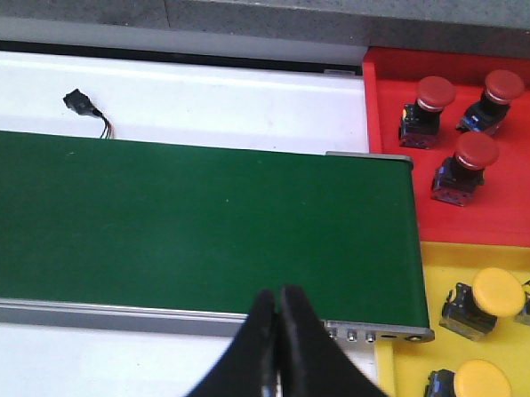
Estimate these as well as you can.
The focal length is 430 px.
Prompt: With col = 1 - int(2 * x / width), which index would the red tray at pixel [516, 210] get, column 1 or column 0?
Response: Column 0

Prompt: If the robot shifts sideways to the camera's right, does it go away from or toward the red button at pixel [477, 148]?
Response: Toward

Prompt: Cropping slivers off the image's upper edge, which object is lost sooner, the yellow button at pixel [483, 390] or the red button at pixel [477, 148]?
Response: The red button

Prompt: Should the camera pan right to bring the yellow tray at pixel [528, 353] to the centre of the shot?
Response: Yes

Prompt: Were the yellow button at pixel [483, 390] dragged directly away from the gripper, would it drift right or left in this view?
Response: Right

